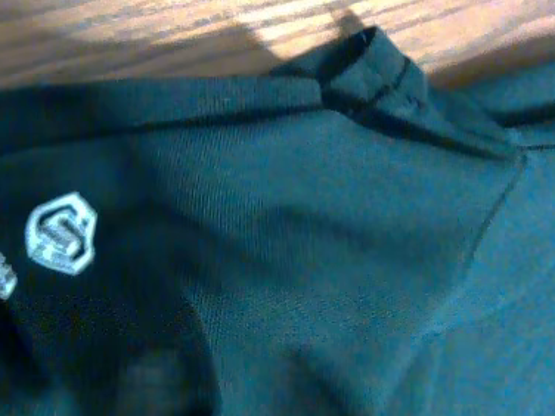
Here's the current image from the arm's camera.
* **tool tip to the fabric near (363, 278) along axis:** 45 millimetres
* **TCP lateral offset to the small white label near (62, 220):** left by 36 millimetres
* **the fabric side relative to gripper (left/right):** right
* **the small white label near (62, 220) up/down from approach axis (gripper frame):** up by 20 millimetres
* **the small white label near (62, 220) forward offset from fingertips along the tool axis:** 25 millimetres
